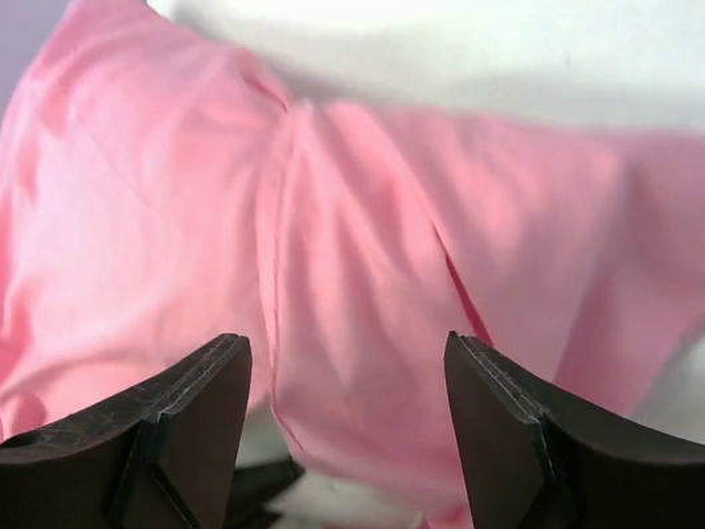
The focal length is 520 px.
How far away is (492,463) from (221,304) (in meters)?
0.14

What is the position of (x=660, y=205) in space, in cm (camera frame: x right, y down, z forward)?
(12.3, -2.3, 20.5)

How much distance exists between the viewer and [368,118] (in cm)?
21.5

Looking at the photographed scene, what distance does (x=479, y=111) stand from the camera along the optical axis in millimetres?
301

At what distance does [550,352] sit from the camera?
197 millimetres

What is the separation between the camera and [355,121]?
0.711 ft

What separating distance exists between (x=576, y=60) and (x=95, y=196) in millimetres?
255

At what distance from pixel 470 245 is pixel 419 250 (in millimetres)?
18

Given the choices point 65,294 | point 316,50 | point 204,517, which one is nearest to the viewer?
point 204,517

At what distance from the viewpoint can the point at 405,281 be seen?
0.19 meters

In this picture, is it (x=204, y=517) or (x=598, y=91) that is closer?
(x=204, y=517)

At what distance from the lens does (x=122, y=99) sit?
0.28m

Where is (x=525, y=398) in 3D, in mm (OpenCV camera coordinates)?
(31, 24, 92)

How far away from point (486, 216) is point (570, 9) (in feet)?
0.50

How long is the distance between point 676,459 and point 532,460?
1.03 inches

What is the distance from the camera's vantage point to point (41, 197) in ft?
0.96

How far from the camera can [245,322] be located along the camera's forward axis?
20.8cm

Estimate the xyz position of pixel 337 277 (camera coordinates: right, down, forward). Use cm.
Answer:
(-0.5, 0.5, 18.8)

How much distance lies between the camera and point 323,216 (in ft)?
0.65

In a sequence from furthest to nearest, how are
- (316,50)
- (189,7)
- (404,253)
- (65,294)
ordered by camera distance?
1. (189,7)
2. (316,50)
3. (65,294)
4. (404,253)

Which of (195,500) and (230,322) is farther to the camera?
(230,322)

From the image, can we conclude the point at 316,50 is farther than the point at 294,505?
Yes

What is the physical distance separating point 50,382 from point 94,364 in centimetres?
3.4
